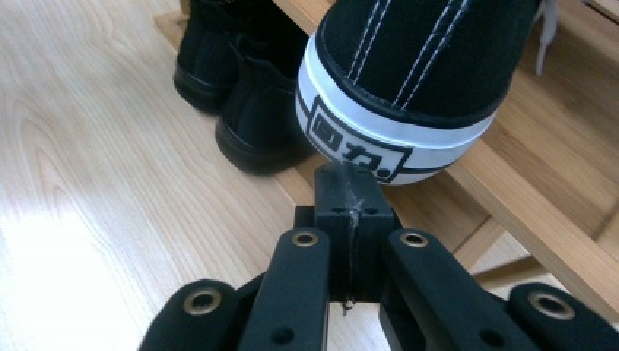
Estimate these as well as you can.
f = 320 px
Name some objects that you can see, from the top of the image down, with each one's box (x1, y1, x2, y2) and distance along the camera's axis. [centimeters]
black shoe: [174, 0, 279, 113], 30.3 cm
wooden shoe rack: [274, 0, 619, 323], 13.5 cm
black shoe: [216, 13, 314, 173], 27.8 cm

